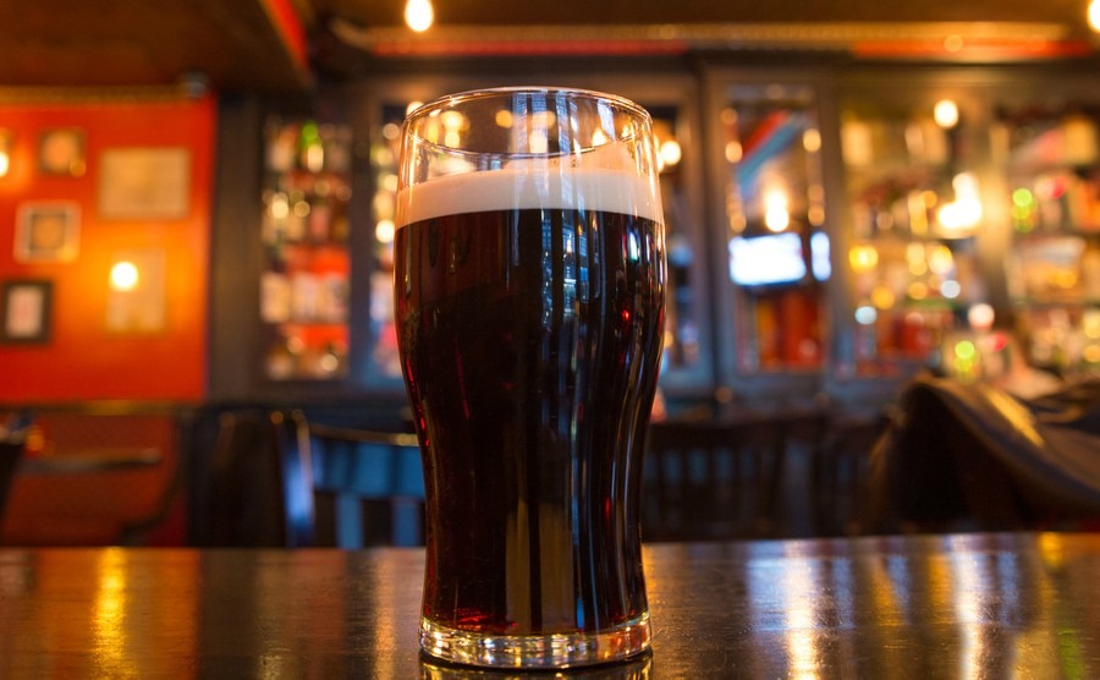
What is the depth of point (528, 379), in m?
0.427
